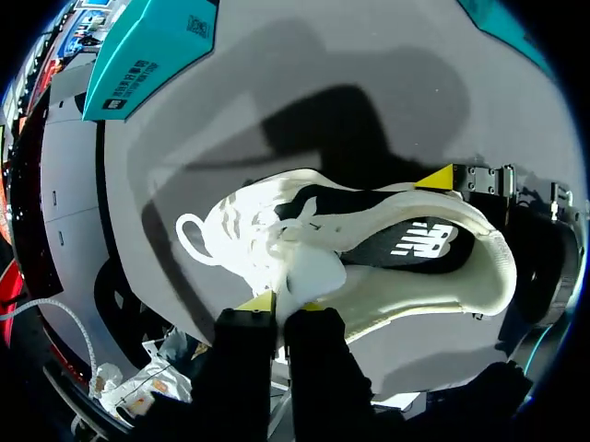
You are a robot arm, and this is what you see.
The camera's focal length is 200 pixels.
Measured from the camera, the dark insole at pixel (419,241) is 132 mm away.
Taking depth into account, the spot at (128,183) and the dark insole at pixel (419,241) are 589 mm apart.
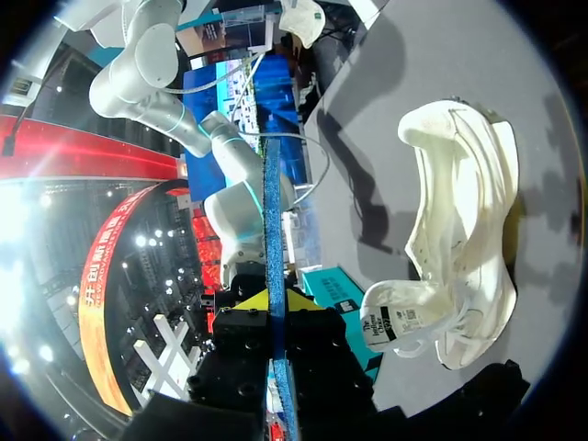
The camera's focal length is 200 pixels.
Measured from the camera, the spot at (141,152) is 4191 mm away.
Taking depth into account, the insole at pixel (272,203) and the spot at (153,205) are 6590 mm apart.
